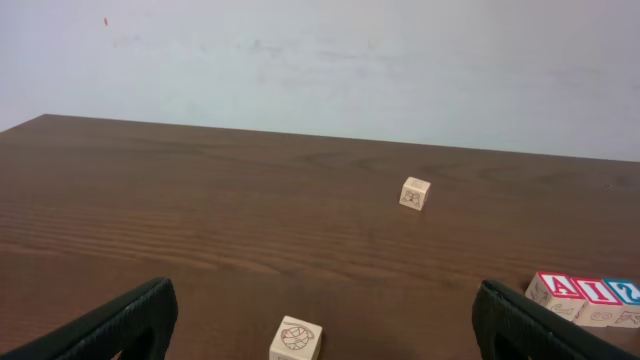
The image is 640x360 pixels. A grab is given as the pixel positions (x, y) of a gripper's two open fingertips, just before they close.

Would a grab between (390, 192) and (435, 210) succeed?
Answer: Yes

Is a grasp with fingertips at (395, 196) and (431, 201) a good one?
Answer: Yes

